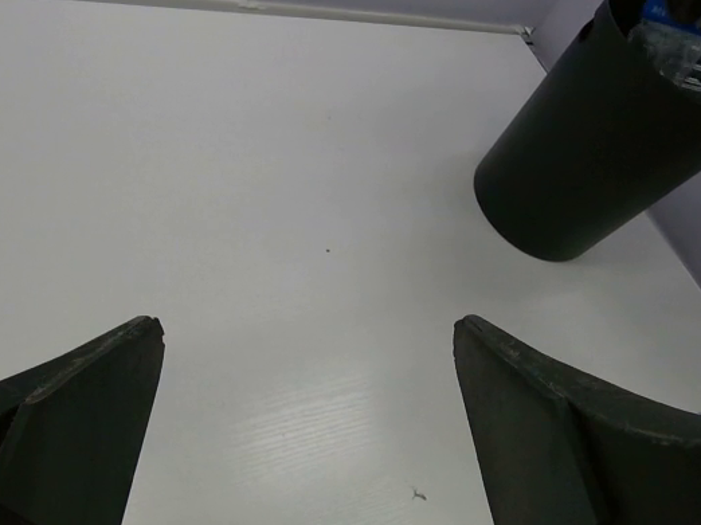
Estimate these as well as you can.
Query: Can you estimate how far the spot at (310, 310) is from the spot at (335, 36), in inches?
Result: The distance is about 17.2 in.
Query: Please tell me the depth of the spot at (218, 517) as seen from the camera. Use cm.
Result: 37.8 cm, roughly.
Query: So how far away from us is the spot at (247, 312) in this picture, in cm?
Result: Close to 47.1 cm.
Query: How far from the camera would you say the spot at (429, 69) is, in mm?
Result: 779 mm.
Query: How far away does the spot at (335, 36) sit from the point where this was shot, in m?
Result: Depth: 0.738 m.
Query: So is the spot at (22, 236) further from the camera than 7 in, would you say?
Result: yes
